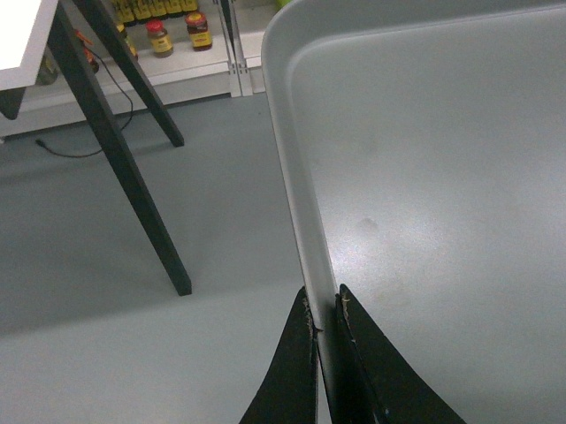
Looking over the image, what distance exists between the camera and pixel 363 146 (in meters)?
0.12

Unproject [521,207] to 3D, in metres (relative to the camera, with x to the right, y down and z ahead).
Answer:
(0.073, -0.003, 0.112)

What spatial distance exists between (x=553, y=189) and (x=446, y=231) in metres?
0.04

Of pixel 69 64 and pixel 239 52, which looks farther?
pixel 239 52

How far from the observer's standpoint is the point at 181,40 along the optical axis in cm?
132.2

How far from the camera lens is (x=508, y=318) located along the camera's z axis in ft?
0.33

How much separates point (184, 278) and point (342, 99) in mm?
885

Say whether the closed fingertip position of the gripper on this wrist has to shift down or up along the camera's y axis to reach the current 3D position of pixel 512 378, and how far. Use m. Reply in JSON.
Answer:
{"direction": "down", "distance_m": 0.020}

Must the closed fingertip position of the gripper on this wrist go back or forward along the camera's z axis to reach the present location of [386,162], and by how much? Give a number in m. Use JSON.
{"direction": "forward", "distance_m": 0.020}

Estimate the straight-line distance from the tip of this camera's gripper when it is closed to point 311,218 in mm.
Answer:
24

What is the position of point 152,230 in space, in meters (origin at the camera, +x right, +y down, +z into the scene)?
(-0.310, 0.028, 0.811)

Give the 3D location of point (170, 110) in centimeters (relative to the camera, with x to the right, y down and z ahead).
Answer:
(-46.2, -41.6, 138.7)

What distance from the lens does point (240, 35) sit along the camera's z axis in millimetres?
1320

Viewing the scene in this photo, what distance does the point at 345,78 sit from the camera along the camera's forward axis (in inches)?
5.33

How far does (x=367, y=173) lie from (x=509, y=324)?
61mm

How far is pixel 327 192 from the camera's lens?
0.382 feet

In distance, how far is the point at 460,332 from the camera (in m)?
0.10

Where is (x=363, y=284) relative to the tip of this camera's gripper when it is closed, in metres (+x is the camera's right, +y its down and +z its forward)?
(0.013, -0.003, 0.004)

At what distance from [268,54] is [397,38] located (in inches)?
2.10

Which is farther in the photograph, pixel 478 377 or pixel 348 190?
pixel 348 190

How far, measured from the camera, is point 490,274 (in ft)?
0.34

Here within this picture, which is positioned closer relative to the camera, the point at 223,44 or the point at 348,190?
the point at 348,190

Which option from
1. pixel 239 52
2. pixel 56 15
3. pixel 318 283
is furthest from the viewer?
pixel 239 52

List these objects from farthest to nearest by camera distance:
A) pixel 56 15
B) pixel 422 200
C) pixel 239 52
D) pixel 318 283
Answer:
pixel 239 52 → pixel 56 15 → pixel 422 200 → pixel 318 283

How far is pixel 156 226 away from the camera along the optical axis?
80.8 cm

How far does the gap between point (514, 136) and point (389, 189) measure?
1.92 inches

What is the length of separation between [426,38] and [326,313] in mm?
118
